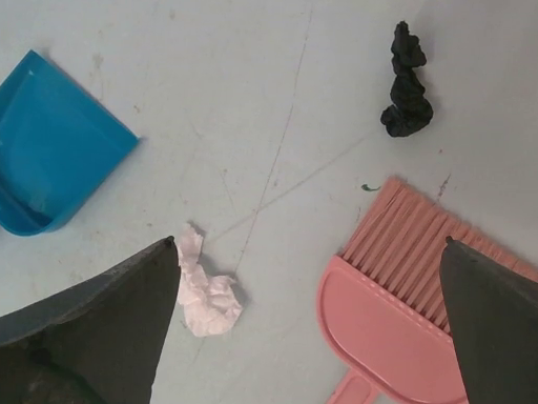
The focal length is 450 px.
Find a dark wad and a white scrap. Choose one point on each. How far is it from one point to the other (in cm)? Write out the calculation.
Dark wad: pixel (406, 87), depth ≈ 29.0 cm
White scrap: pixel (206, 294), depth ≈ 30.2 cm
Offset in the image plane ≈ 18.7 cm
Depth offset = 30.2 − 29.0 = 1.2 cm
Straight-line distance = √(offset in the image plane² + depth offset²) = √(18.7² + 1.2²) = 18.7 cm
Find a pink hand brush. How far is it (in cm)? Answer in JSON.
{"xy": [401, 303], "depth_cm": 28.4}
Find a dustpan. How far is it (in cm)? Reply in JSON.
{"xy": [33, 156], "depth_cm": 36.0}
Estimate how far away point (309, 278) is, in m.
0.301
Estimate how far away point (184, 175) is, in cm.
33.0
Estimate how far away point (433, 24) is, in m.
0.302
